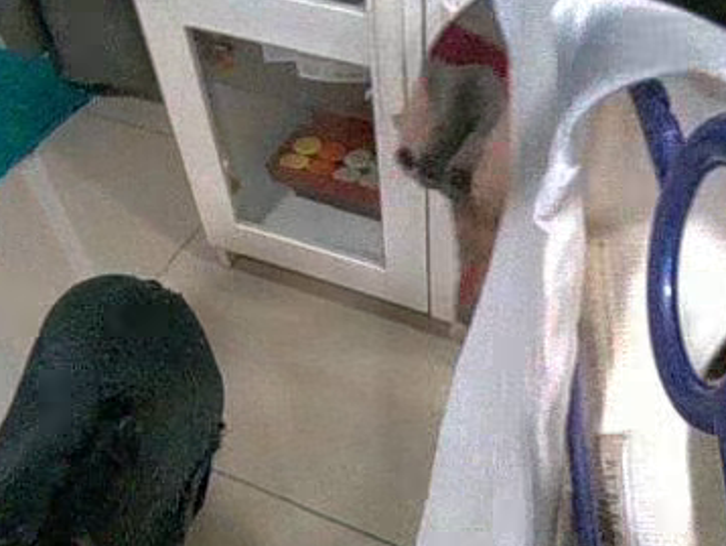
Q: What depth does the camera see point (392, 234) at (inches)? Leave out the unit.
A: 40.9
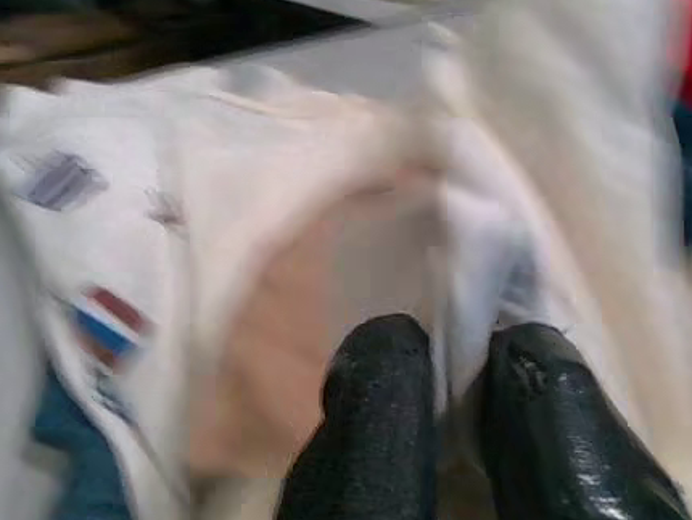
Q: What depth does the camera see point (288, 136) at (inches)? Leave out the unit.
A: 15.7
